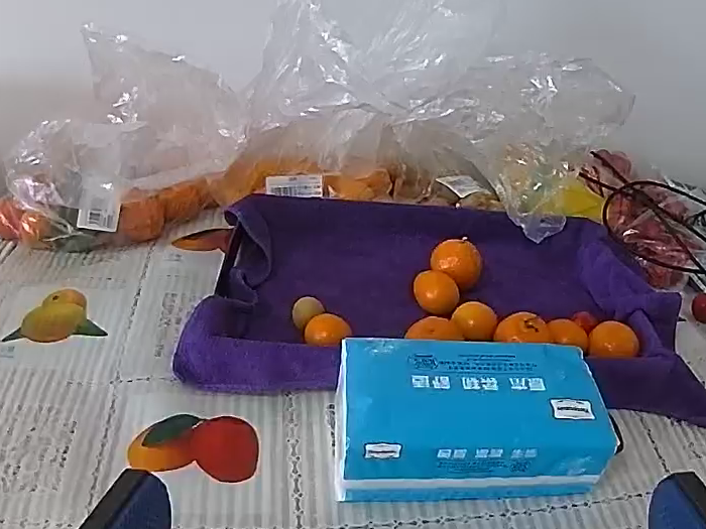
To get to the tissue box at pixel (434, 421), what vertical direction in the photo does the purple cloth-lined tray at pixel (356, 257) need to move in?
Answer: Down.
With respect to the camera, is the tissue box at pixel (434, 421) moved farther or closer when it's brought to the purple cloth-lined tray at pixel (356, 257)?
Answer: Farther.
Is the tissue box at pixel (434, 421) narrow enough to grasp if the fingers open to 18 centimetres? Reply YES or NO.
Answer: YES.
